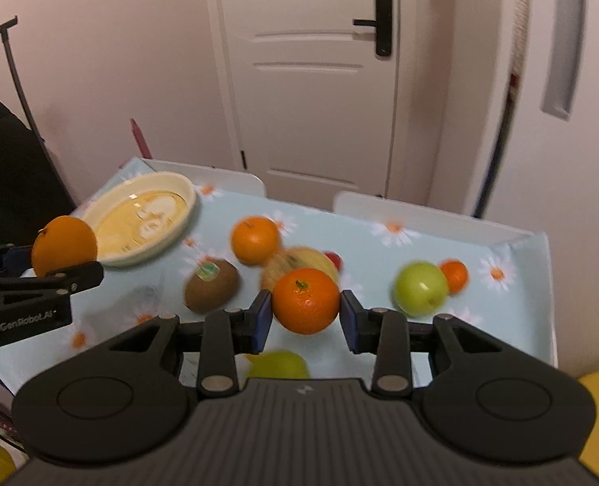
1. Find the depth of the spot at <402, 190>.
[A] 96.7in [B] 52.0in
[B]
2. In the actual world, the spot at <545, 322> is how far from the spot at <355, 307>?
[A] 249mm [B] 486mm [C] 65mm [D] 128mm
[A]
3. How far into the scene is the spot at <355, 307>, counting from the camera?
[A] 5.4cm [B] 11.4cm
[B]
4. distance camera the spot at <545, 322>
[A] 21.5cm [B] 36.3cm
[A]
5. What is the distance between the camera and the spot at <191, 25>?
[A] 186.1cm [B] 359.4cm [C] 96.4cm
[C]
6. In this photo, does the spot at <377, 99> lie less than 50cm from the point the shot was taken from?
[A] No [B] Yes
[A]
